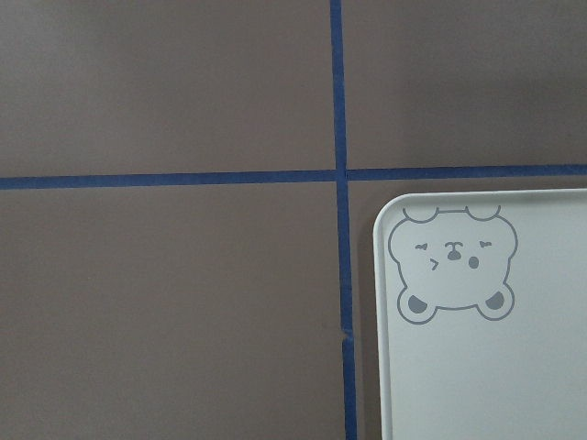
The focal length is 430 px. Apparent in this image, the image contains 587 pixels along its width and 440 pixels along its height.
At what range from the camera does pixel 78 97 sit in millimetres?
359

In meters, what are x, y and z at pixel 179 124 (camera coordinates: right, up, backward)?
(-0.097, 0.083, -0.362)

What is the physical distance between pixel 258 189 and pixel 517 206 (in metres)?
0.225

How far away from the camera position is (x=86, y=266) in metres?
0.353

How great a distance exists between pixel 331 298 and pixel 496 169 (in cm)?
18.3

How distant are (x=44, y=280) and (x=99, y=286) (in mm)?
45

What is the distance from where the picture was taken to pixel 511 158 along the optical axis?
0.373 metres

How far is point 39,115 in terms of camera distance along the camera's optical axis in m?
0.357

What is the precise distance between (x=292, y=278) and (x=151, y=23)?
0.249 m

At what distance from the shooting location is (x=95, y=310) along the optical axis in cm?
35.2

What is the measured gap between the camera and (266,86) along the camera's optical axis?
0.366m

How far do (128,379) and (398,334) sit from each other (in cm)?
22.7

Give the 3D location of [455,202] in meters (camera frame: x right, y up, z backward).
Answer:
(0.139, 0.018, -0.366)

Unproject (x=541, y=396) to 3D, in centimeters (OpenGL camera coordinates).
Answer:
(21.1, -14.8, -36.1)

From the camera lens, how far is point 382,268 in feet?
1.180

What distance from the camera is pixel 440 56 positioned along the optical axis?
0.374 m

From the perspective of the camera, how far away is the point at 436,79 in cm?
37.3

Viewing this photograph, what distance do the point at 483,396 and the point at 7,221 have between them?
1.391 feet
